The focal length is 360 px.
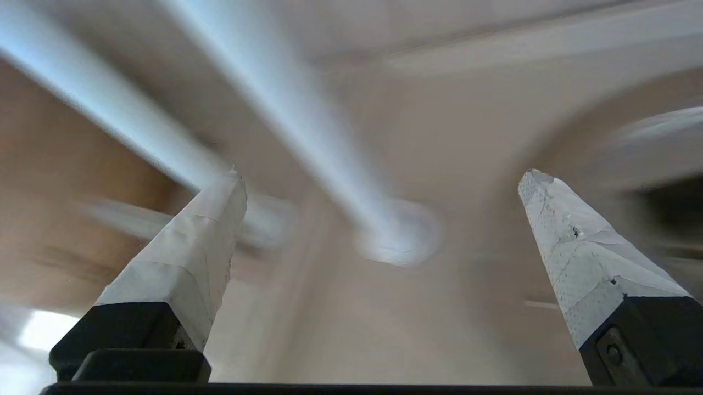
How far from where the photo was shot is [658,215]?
220 mm

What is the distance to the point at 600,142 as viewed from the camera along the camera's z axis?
27.6cm

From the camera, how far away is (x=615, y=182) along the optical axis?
0.807ft

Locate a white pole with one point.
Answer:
(308, 131)

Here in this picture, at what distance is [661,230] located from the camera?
8.51 inches

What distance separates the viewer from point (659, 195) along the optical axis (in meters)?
0.226

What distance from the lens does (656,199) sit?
0.226m

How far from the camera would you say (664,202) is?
223 mm
